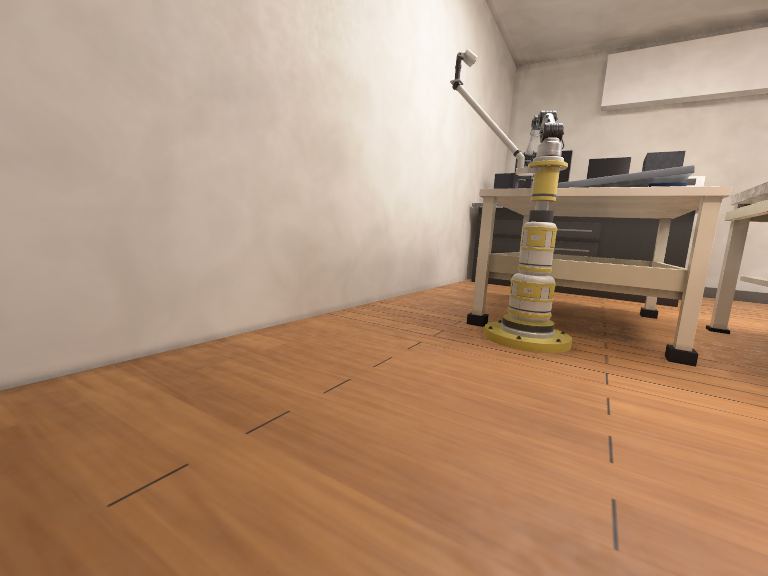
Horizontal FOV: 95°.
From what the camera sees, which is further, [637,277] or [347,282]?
[347,282]

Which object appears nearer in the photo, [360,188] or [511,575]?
[511,575]

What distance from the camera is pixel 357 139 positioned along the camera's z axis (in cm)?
219.2

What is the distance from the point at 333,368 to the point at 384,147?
1.737m

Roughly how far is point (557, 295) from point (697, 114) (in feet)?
9.579

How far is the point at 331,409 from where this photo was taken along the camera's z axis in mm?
992

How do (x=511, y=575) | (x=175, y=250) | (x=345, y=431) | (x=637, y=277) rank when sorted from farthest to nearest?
(x=637, y=277) > (x=175, y=250) > (x=345, y=431) > (x=511, y=575)

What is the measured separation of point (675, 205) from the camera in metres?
1.862

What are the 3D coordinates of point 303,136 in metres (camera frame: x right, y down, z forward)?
(-0.412, -0.775, 1.811)

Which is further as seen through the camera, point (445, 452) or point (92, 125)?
point (92, 125)

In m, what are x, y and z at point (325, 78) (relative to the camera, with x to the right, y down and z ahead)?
(-0.313, -1.119, 1.890)

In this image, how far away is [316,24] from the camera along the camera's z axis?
1788 millimetres

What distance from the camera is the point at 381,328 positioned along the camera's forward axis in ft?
6.175

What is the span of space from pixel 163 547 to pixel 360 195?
2.024 meters

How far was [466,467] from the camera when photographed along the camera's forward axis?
776 mm

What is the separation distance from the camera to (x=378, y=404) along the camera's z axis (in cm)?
103.9

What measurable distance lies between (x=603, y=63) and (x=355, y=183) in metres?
4.412

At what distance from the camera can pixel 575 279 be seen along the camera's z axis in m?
1.825

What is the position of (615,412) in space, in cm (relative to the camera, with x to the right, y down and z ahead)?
(70.8, 38.1, 108.2)

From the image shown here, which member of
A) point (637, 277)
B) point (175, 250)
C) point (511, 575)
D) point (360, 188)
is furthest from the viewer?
point (360, 188)

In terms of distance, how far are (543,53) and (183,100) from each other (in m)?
5.060

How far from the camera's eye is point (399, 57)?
97.41 inches

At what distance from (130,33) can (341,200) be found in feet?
3.880
